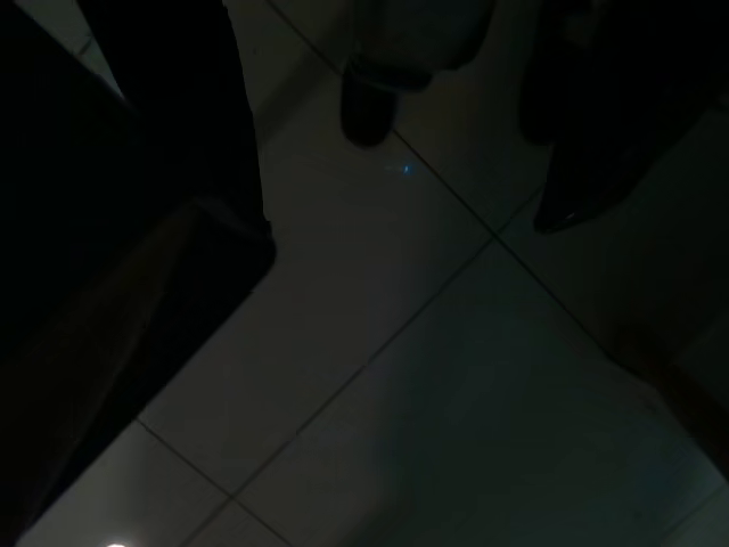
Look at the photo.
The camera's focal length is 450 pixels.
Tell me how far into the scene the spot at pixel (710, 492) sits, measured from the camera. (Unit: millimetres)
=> 769 mm
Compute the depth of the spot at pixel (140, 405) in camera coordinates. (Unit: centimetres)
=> 70.5 cm
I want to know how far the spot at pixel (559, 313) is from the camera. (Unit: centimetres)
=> 66.5 cm
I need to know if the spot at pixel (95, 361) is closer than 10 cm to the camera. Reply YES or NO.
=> NO
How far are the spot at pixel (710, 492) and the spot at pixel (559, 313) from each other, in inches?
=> 17.8 in
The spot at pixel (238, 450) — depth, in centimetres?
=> 72.0 cm
